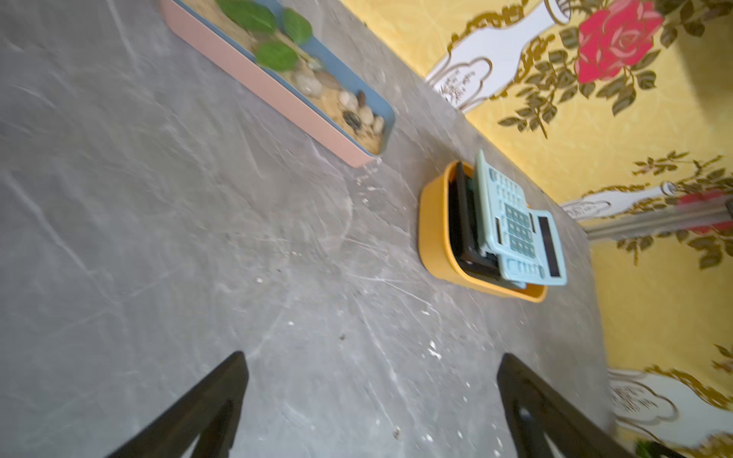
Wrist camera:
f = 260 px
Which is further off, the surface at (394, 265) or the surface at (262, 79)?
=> surface at (394, 265)
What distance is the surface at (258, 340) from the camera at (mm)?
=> 232
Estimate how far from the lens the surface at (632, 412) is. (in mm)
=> 623
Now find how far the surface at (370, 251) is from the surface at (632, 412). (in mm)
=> 813
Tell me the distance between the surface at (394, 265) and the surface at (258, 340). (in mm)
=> 178
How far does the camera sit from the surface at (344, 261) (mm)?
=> 300
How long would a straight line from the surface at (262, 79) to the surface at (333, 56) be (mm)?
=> 95
